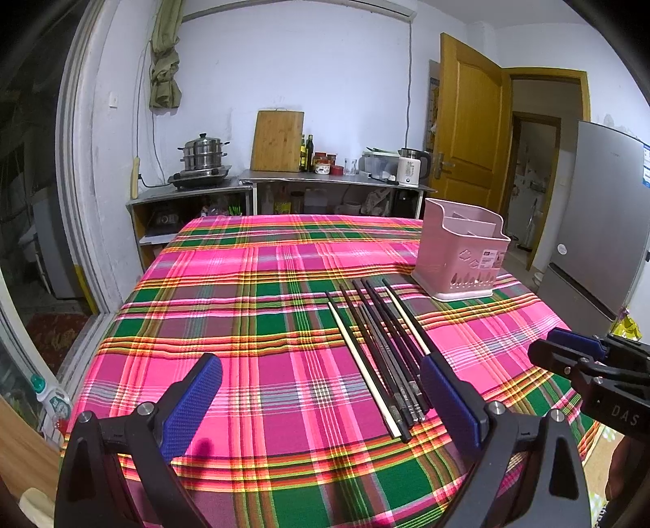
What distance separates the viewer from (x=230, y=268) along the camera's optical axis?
1.315ft

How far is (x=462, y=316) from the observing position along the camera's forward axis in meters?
0.328

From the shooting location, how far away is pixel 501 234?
1.174ft

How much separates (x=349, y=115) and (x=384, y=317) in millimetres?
1718

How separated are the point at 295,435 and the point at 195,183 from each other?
134.2 centimetres

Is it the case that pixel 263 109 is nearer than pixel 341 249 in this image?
No

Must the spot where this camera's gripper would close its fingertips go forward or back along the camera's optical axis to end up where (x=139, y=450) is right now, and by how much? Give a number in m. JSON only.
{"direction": "back", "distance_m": 0.088}

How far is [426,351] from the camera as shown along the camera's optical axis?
26.8 centimetres

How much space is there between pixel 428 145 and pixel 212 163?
159.3 centimetres

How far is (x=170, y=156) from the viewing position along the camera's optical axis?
1.353 meters

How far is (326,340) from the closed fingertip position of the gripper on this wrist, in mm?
153

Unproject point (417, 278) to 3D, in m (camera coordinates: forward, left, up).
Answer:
(0.414, -0.166, 0.011)

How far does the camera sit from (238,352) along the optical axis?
0.253 metres

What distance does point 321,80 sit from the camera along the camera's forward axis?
1.321m

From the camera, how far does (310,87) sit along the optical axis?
133.8cm

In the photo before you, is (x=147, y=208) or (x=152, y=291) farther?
(x=147, y=208)

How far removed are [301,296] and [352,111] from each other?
170.6cm

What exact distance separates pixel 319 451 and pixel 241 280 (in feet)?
0.915

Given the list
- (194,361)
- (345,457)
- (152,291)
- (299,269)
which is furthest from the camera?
(299,269)

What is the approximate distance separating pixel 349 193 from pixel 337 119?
1.842ft

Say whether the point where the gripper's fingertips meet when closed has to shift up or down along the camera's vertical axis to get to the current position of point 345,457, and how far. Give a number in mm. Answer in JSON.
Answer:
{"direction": "down", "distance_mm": 103}

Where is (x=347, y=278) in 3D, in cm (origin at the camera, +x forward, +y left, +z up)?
(40.4, -4.1, 0.9)

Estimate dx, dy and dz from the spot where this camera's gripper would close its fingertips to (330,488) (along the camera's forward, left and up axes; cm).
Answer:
(0.9, -0.7, -11.7)

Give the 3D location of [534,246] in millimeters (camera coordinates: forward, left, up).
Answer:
(2320, -2718, 482)

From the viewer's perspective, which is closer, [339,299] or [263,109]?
[339,299]

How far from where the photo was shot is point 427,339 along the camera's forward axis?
0.284m

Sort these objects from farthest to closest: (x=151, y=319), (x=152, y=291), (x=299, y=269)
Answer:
(x=299, y=269)
(x=152, y=291)
(x=151, y=319)
